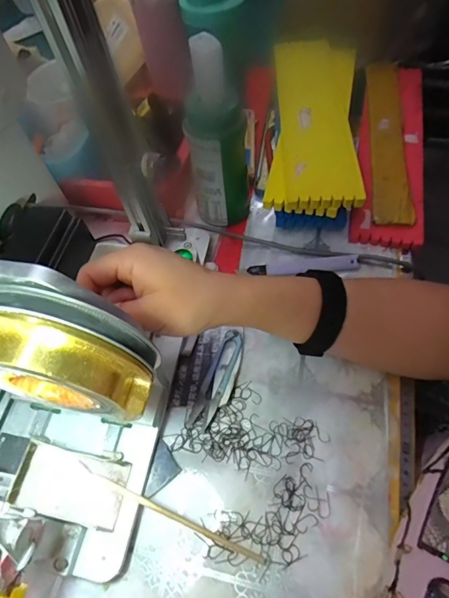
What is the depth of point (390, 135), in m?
0.490
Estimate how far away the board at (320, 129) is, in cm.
47.8
